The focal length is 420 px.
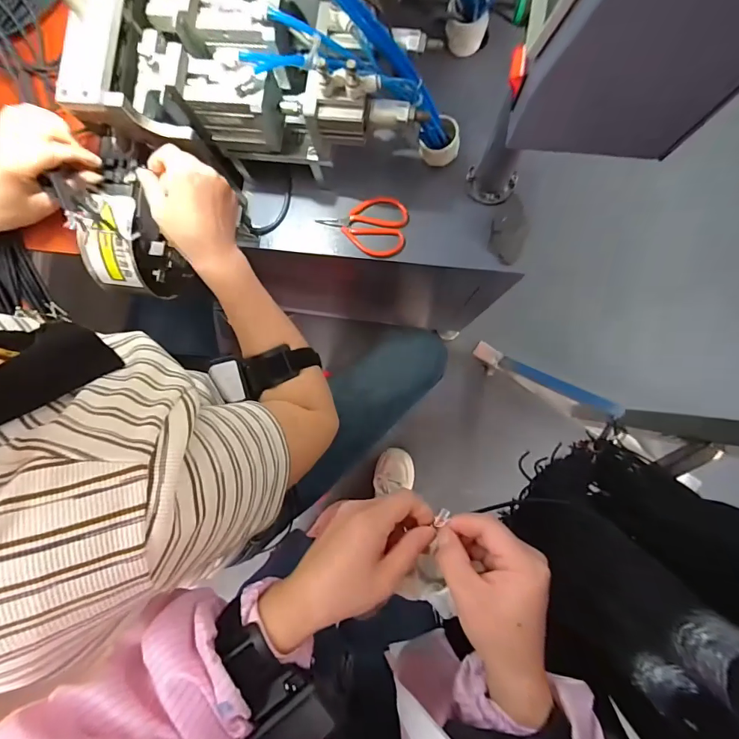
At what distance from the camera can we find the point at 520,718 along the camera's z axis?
0.27 metres

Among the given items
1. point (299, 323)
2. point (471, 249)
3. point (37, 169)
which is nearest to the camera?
point (37, 169)

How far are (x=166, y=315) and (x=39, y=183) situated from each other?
0.27 meters

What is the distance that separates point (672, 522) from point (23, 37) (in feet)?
2.79

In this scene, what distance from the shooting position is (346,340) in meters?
1.12

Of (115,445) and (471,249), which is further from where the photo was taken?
(471,249)

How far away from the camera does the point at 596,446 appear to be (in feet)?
2.45

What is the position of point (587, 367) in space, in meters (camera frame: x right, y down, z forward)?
(0.529, -0.007, 1.073)

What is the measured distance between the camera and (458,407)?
133.8 cm

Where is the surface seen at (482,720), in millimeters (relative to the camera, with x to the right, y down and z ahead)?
(71, 228, 281)

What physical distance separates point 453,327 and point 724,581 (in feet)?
2.38

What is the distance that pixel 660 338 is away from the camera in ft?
2.70

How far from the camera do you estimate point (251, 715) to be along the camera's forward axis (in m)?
0.26

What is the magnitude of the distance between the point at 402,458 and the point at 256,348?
0.78m

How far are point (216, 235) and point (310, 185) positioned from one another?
204 mm

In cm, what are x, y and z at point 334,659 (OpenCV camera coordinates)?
(-4.4, 33.7, 49.0)

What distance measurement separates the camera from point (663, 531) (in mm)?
449

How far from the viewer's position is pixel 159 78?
382 mm

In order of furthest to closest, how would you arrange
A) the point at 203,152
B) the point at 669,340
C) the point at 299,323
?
the point at 299,323, the point at 669,340, the point at 203,152

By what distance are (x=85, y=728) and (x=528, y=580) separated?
0.27 metres

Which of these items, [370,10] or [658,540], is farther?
[658,540]

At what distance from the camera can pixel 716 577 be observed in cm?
40.5

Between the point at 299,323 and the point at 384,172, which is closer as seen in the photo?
the point at 384,172
